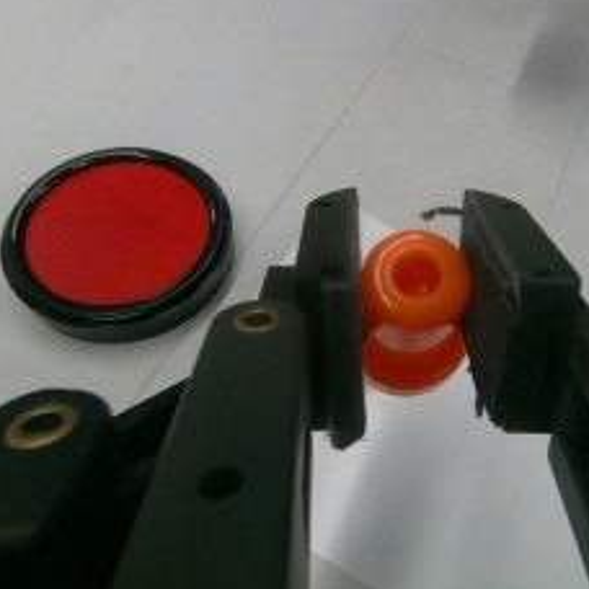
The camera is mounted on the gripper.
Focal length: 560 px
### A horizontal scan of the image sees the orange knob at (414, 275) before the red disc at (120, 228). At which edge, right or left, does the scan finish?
left

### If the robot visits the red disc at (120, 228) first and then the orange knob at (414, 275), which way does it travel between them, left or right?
right

